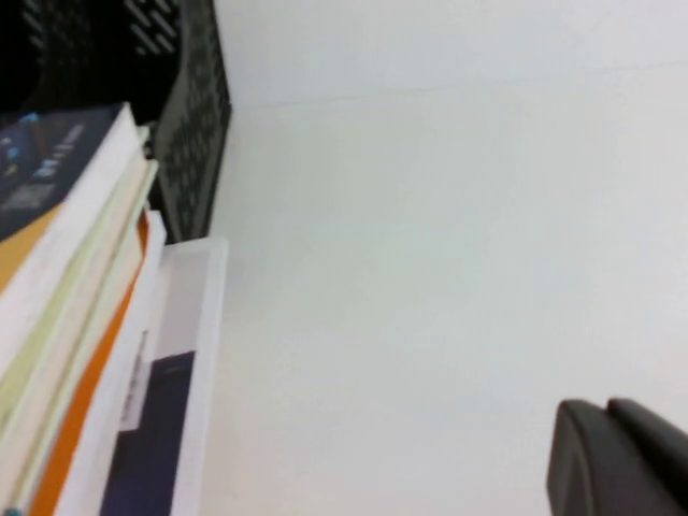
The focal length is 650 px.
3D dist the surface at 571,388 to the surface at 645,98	0.327 m
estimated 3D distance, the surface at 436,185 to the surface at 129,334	0.261 m
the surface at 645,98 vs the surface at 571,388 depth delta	0.219 m
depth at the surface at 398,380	0.332 m
